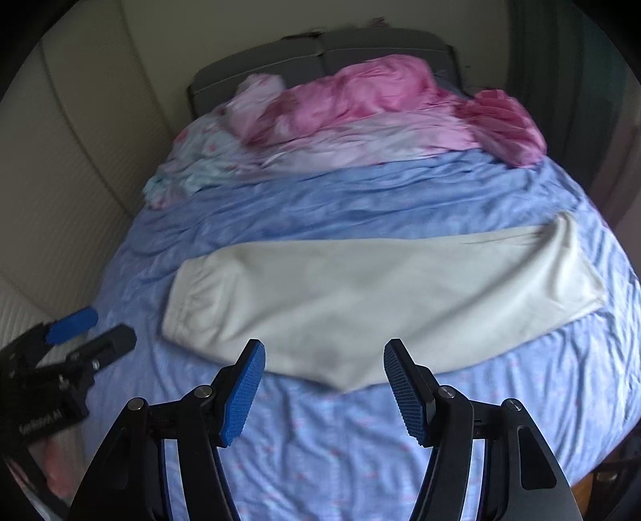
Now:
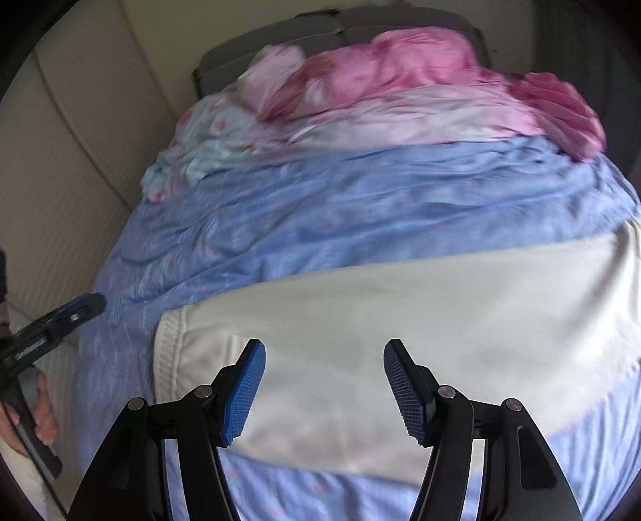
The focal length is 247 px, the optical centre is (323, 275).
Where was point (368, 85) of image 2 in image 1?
[325, 118]
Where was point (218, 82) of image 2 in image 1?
[211, 99]
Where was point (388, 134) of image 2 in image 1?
[332, 160]
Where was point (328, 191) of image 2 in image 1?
[285, 204]
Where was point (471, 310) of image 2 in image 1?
[369, 278]
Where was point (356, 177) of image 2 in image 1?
[305, 194]
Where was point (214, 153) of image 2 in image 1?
[206, 171]
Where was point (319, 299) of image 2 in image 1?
[271, 271]
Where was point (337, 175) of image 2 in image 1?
[292, 192]
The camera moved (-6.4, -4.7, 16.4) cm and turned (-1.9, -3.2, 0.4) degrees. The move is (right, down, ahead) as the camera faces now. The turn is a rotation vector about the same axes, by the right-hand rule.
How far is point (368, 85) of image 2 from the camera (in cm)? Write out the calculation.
Same point in image 1: (325, 118)
Lens distortion: too large to triangulate
Depth ~ 41.4 cm
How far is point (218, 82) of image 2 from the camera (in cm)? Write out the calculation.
Same point in image 1: (211, 99)
Lens distortion: too large to triangulate
Depth ~ 103.8 cm
